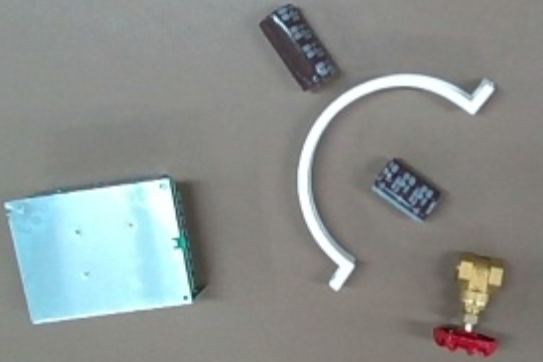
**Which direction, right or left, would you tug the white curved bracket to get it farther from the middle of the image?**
Right

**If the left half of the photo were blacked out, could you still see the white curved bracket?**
Yes

